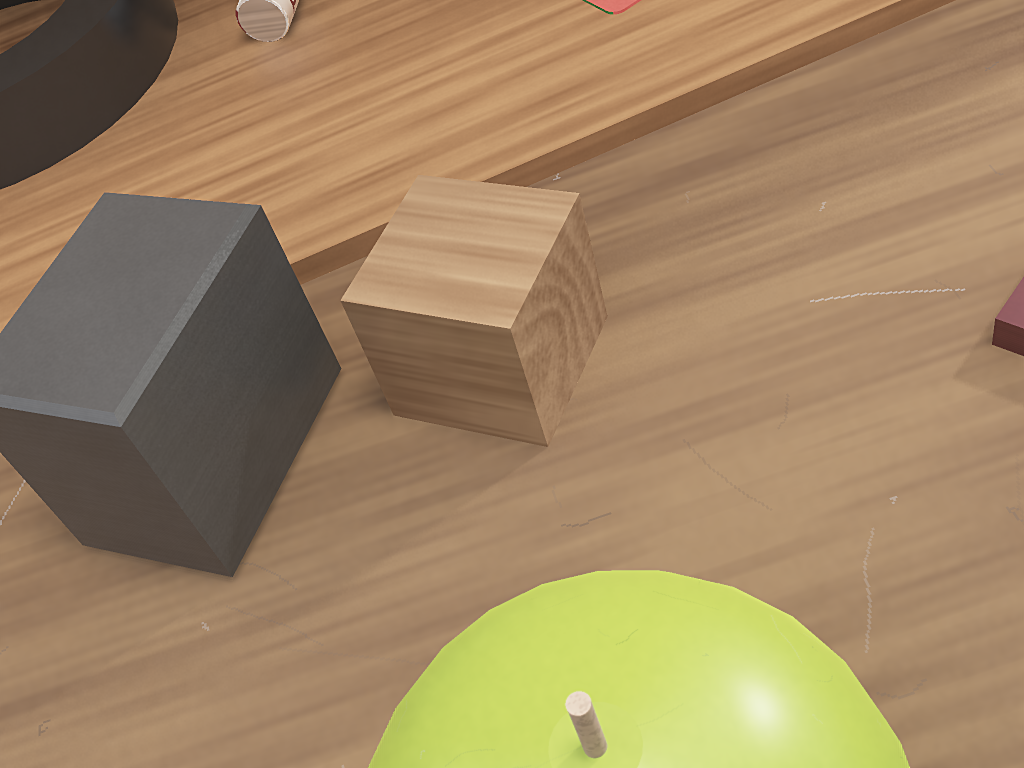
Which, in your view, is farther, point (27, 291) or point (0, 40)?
point (0, 40)

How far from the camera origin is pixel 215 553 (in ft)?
0.723

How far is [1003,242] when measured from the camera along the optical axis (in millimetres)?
240

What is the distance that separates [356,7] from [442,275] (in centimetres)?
14.4

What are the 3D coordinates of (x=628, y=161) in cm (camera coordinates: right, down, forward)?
(2.6, -5.0, 27.9)

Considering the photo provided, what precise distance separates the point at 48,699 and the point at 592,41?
19.1cm

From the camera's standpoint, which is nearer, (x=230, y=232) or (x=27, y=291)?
(x=230, y=232)

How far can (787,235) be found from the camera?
25.4 centimetres

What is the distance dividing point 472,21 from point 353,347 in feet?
0.345

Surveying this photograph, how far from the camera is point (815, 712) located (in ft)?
0.430

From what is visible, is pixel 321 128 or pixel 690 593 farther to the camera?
pixel 321 128

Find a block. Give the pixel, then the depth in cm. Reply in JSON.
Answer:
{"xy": [163, 379], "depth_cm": 20.1}

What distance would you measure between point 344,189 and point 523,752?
0.594ft

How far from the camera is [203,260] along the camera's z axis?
8.33 inches

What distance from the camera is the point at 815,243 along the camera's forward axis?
0.251m

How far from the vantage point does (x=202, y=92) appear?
322mm

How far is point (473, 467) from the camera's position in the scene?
23.3cm

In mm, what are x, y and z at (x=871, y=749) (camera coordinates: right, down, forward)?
(39, 39, 133)
